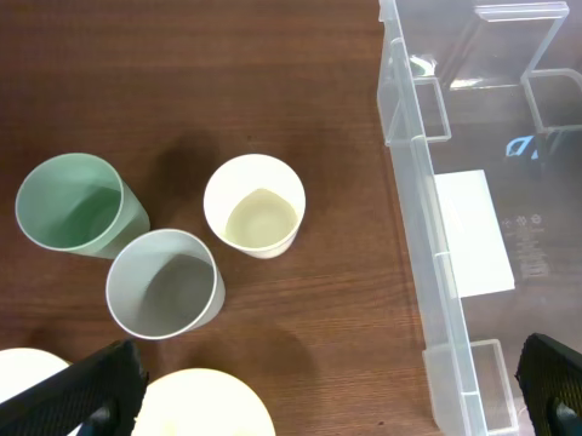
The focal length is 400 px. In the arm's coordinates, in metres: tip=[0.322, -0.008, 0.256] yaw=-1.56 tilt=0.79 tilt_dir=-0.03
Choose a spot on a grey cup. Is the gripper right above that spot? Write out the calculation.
Grey cup: pixel (165, 285)
Where the gripper would land: (319, 354)
Error right in the picture: about -0.137 m
Error up in the picture: about 0.055 m
Picture right, in the arm's axes = (cos(yaw), sin(yaw)) = (cos(-1.56), sin(-1.56)) = (0.011, -1.000)
Picture up, in the arm's axes = (-sin(yaw), cos(yaw)) = (1.000, 0.011)
Move = error right * picture right + error up * picture up = -0.137 * (0.011, -1.000) + 0.055 * (1.000, 0.011) = (0.053, 0.138) m
Goal = tip + move = (0.322, -0.008) + (0.053, 0.138) = (0.375, 0.130) m
Distance to move = sqrt(0.053^2 + 0.138^2) = 0.148 m
Lined up (within 0.02 m)? 0.148 >= 0.02, so no
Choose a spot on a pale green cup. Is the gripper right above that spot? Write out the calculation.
Pale green cup: pixel (80, 207)
Where the gripper would land: (319, 354)
Error right in the picture: about -0.216 m
Error up in the picture: about 0.119 m
Picture right, in the arm's axes = (cos(yaw), sin(yaw)) = (cos(-1.56), sin(-1.56)) = (0.011, -1.000)
Picture up, in the arm's axes = (-sin(yaw), cos(yaw)) = (1.000, 0.011)
Move = error right * picture right + error up * picture up = -0.216 * (0.011, -1.000) + 0.119 * (1.000, 0.011) = (0.117, 0.217) m
Goal = tip + move = (0.322, -0.008) + (0.117, 0.217) = (0.439, 0.209) m
Distance to move = sqrt(0.117^2 + 0.217^2) = 0.247 m
Lined up (within 0.02 m)? 0.247 >= 0.02, so no
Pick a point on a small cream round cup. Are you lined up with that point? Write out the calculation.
Small cream round cup: pixel (255, 207)
Where the gripper would land: (319, 354)
Error right in the picture: about -0.065 m
Error up in the picture: about 0.130 m
Picture right, in the arm's axes = (cos(yaw), sin(yaw)) = (cos(-1.56), sin(-1.56)) = (0.011, -1.000)
Picture up, in the arm's axes = (-sin(yaw), cos(yaw)) = (1.000, 0.011)
Move = error right * picture right + error up * picture up = -0.065 * (0.011, -1.000) + 0.130 * (1.000, 0.011) = (0.129, 0.066) m
Goal = tip + move = (0.322, -0.008) + (0.129, 0.066) = (0.451, 0.058) m
Distance to move = sqrt(0.129^2 + 0.066^2) = 0.145 m
Lined up (within 0.02 m)? 0.145 >= 0.02, so no
